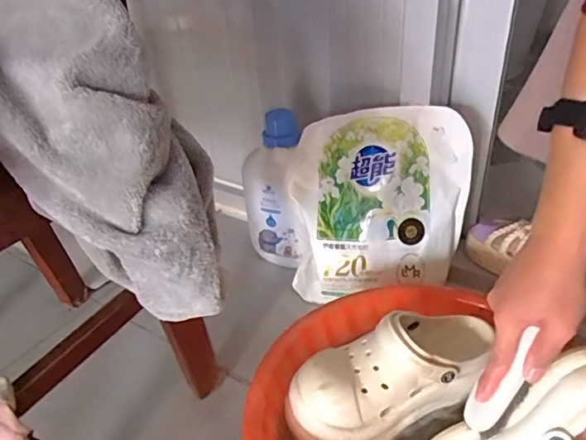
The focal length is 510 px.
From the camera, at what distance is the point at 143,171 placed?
329mm

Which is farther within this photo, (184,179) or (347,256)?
(347,256)

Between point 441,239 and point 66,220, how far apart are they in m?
0.567

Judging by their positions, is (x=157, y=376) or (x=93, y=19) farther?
(x=157, y=376)

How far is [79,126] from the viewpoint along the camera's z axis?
31.8 cm

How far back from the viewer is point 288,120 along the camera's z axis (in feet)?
2.661

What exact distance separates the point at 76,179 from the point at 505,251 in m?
0.655

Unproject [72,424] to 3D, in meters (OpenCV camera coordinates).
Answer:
(-0.291, 0.270, 0.676)

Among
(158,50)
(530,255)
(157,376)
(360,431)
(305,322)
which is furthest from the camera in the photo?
(158,50)

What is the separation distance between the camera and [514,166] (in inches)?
50.00

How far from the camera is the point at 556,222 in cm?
42.3

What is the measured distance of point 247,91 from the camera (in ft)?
3.339

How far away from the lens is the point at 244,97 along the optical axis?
1.021 metres

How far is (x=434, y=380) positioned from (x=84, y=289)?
24.19 inches

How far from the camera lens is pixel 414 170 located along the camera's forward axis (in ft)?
2.449

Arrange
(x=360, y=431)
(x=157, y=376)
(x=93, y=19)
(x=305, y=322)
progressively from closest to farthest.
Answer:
(x=93, y=19)
(x=360, y=431)
(x=305, y=322)
(x=157, y=376)

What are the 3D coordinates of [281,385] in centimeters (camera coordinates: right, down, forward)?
(-1.2, 18.5, 57.0)

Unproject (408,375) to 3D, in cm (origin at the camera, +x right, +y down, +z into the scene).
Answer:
(12.0, 16.2, 53.2)

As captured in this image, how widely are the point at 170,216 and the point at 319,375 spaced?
26.6cm

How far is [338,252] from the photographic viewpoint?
0.776m

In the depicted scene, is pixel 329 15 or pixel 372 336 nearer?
pixel 372 336

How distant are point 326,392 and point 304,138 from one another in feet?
1.236

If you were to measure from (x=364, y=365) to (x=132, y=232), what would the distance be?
30.5 centimetres
